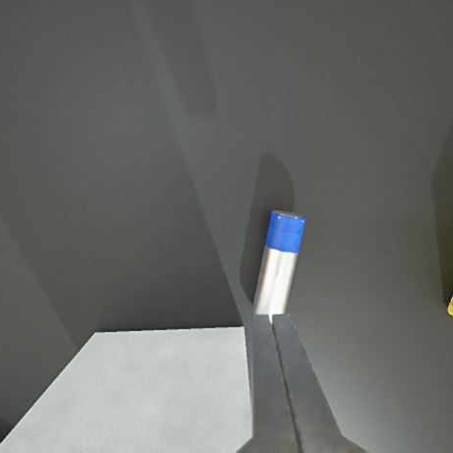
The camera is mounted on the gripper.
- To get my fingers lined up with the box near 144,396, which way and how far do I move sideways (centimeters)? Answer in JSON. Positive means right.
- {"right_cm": -4.1}
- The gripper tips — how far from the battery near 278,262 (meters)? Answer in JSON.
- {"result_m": 0.031}
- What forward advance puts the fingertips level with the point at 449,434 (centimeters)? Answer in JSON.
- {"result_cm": 4.0}
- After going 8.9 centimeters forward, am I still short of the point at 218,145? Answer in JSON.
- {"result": false}
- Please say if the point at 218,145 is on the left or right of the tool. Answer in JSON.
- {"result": "left"}
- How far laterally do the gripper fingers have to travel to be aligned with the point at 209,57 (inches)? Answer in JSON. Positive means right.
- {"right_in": -0.8}
